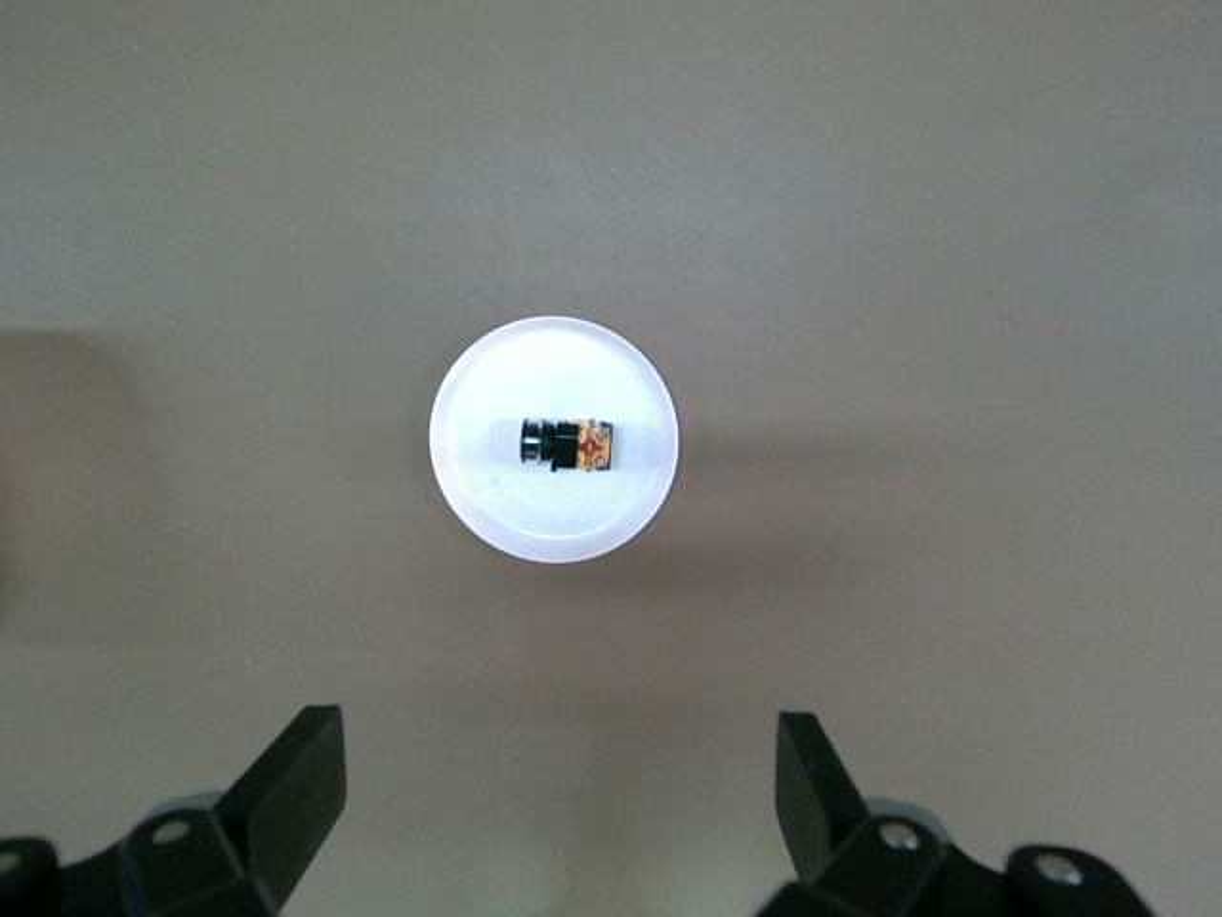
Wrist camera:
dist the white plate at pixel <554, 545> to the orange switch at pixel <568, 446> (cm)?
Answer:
8.6
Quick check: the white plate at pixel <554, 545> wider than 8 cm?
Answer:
yes
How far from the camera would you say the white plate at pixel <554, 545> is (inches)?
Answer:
22.6
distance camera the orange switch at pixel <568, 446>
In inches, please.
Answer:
21.1
